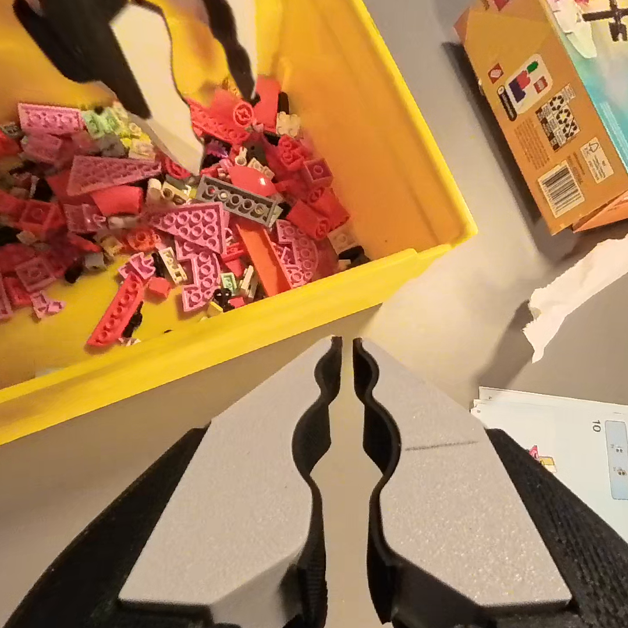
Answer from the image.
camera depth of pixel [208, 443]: 9.2 cm
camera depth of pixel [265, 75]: 36.8 cm
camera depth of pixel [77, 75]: 24.2 cm
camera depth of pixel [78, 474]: 25.4 cm
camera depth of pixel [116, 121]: 32.4 cm
